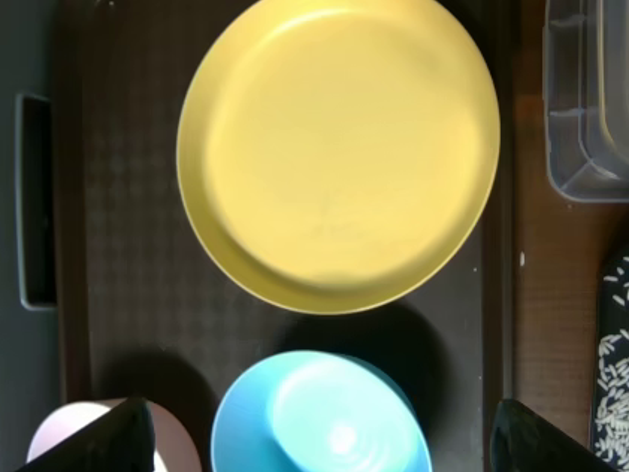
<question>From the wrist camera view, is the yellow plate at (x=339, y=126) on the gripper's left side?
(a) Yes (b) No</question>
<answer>(b) No</answer>
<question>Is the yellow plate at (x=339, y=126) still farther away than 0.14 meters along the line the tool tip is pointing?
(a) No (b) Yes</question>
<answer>(b) Yes</answer>
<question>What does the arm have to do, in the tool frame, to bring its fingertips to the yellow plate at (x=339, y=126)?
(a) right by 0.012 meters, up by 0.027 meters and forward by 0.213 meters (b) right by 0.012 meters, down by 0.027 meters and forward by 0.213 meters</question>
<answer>(a) right by 0.012 meters, up by 0.027 meters and forward by 0.213 meters</answer>
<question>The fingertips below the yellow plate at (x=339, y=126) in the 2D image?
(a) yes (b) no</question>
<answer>(a) yes</answer>
